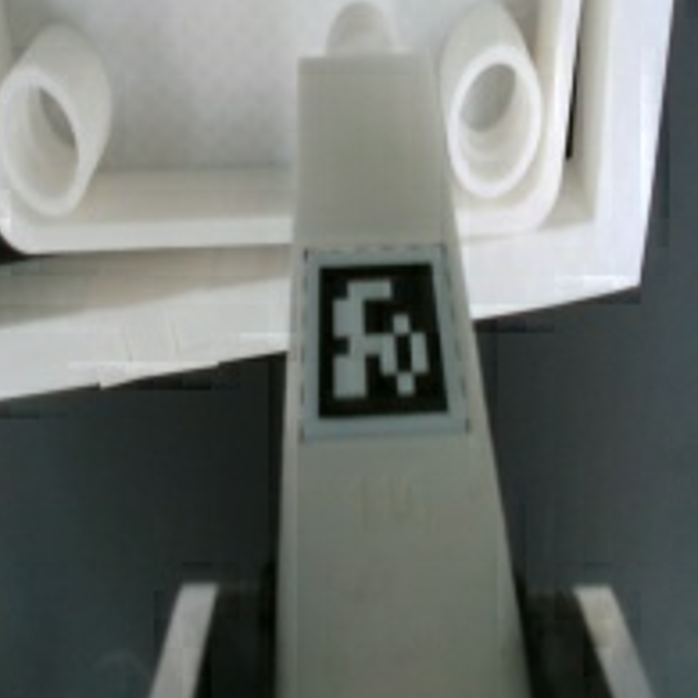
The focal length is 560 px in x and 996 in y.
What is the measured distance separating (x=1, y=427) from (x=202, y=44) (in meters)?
0.17

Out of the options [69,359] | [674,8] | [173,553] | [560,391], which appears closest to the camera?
[674,8]

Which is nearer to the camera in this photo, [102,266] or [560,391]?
[102,266]

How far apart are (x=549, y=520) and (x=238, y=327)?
18.1 cm

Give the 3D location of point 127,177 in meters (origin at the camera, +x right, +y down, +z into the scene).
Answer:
(-0.092, -0.040, 0.237)

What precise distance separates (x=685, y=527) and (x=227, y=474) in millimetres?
249

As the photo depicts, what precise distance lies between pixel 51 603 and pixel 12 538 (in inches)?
1.30

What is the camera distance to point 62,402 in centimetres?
28.7

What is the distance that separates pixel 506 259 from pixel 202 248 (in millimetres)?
124

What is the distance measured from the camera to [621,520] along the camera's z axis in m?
0.31

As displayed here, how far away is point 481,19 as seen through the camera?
0.21m

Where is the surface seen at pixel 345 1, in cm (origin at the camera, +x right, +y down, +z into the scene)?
(-0.1, -7.5, 21.5)

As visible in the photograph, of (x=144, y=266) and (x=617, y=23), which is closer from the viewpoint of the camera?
(x=617, y=23)

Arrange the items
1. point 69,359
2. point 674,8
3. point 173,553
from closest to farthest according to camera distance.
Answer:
point 674,8, point 69,359, point 173,553

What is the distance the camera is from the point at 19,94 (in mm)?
208

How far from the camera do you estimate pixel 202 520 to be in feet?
1.03

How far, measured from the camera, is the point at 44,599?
0.34 metres

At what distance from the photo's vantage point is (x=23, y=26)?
0.717 ft

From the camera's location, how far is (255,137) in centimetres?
23.4

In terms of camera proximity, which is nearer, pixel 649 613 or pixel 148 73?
pixel 148 73

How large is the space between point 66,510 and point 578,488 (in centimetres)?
27.6

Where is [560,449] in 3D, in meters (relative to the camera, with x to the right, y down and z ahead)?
(0.109, 0.029, 0.290)

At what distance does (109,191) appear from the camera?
9.14 inches
